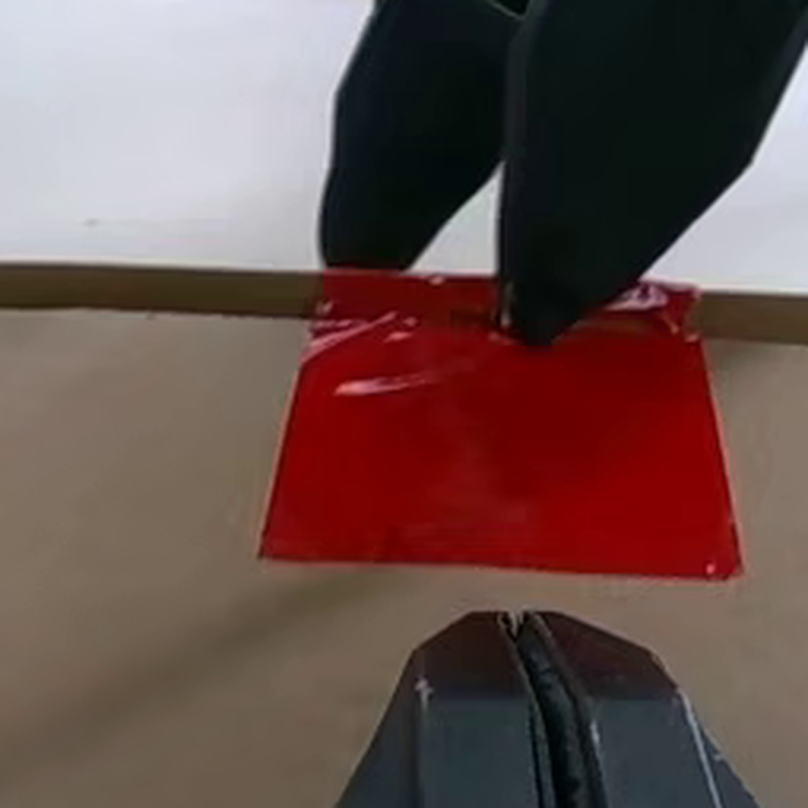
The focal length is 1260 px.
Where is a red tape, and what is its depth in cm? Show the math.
Location: (502, 457)
Opposite edges: (289, 414), (719, 434)
Size in pixels = sqrt((719 - 289)^2 + (434 - 414)^2) = 430 px
True size ≈ 4.5 cm
Depth = focal length * true size / size in pixels = 1260 * 4.5 / 430 = 13.2 cm
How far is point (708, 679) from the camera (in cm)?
10.8
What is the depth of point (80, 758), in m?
0.102
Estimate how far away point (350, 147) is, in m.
0.178
